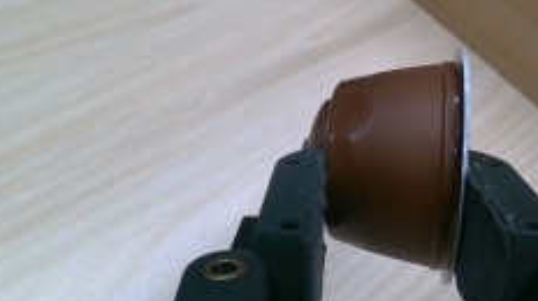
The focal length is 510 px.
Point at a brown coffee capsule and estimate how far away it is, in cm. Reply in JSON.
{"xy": [390, 126], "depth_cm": 10.5}
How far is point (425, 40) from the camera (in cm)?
27.7
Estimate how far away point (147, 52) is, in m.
0.25
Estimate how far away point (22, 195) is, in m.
0.20
